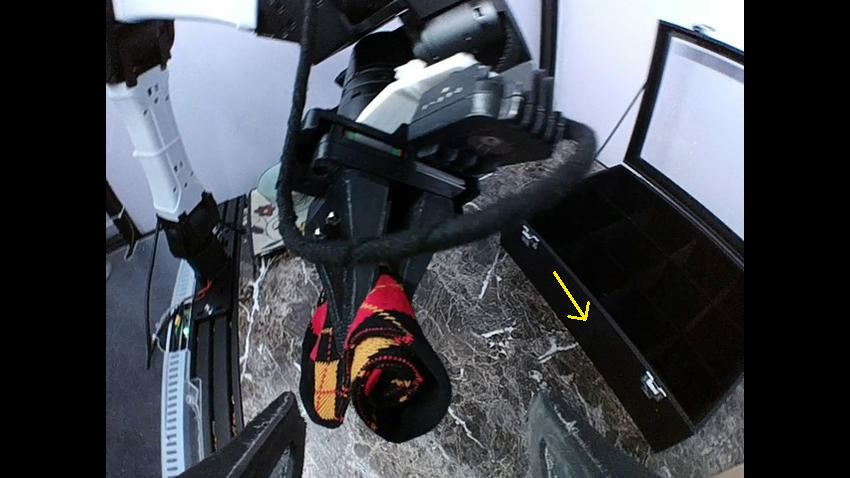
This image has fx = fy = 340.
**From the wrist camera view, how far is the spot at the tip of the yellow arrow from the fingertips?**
About 30.4 cm from the spot at the tip of the yellow arrow.

